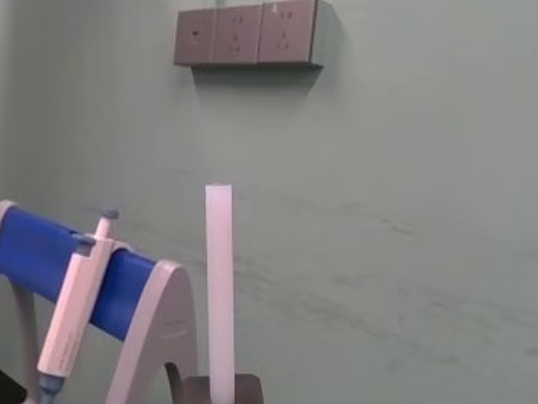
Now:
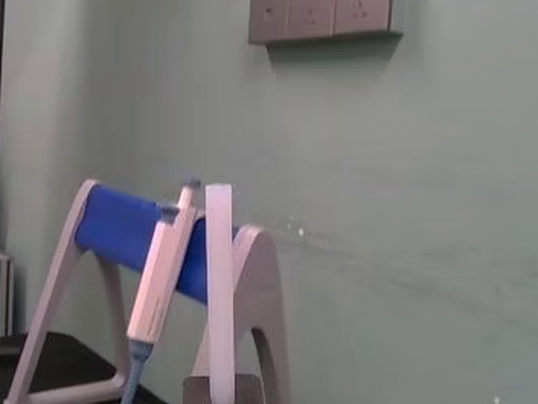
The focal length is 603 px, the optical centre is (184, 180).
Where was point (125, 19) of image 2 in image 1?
[50, 28]
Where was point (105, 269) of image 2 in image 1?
[19, 293]
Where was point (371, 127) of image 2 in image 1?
[289, 155]
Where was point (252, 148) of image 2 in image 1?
[173, 168]
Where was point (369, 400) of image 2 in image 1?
out of view
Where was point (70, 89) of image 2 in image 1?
out of view
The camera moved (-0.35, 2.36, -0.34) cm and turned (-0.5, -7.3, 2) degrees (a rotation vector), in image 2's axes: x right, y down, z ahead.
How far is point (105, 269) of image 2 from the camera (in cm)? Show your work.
In image 1: (19, 293)
Lens distortion: small
Corrected for the turn = (19, 293) rotated by (0.5, 7.3, -2) degrees = (103, 289)
Parallax in y = 289 - 269 = 20 px
Pixels from centre = 289 - 180 = 109 px
Depth = (focal length · move down - pixels from centre · move ahead) / parallax = (603 · 2.36 - 109 · (-0.34)) / 20 = (1423.08 - (-37.06)) / 20 = 1460.14 / 20 = 73.0 cm
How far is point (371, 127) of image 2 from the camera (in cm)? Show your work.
In image 1: (289, 155)
Lens distortion: small
Corrected for the turn = (289, 155) rotated by (0.5, 7.3, -2) degrees = (369, 144)
Parallax in y = 144 - 127 = 17 px
Pixels from centre = 144 - 180 = -36 px
Depth = (focal length · move down - pixels from centre · move ahead) / parallax = (603 · 2.36 - (-36) · (-0.34)) / 17 = (1423.08 - 12.24) / 17 = 1410.84 / 17 = 83.0 cm
